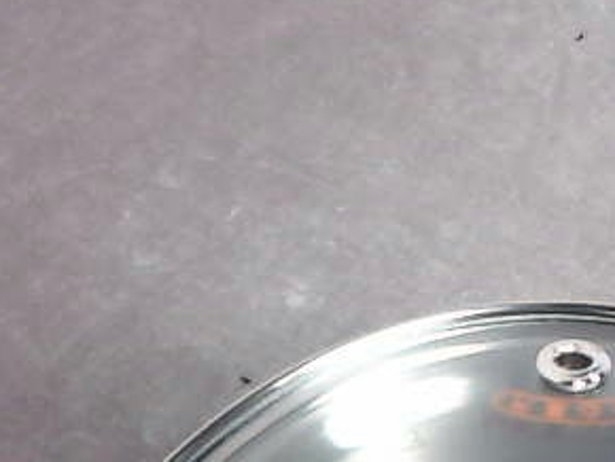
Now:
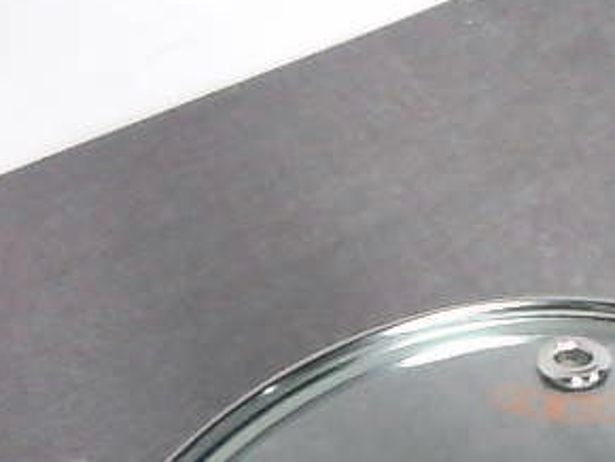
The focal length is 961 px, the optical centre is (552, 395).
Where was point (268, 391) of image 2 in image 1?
moved
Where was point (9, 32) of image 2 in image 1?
out of view
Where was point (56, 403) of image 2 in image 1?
out of view
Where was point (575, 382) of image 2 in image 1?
moved
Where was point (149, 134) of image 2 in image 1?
out of view
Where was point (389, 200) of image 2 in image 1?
out of view
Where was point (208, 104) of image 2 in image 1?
out of view
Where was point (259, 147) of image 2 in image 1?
out of view
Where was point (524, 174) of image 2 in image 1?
out of view
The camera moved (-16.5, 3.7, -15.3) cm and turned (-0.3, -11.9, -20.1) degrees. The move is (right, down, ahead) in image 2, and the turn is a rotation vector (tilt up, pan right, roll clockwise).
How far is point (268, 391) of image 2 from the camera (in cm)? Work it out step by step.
Same point in image 1: it moved, so can't triangulate
Depth ≈ 16.5 cm
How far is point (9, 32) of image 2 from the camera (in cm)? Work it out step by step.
Same point in image 1: out of view, so can't triangulate
Depth ≈ 47.4 cm
